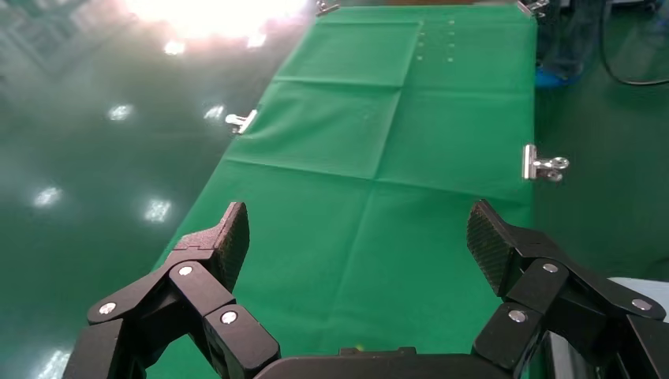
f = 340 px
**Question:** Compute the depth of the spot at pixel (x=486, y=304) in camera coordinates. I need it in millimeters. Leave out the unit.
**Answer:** 479

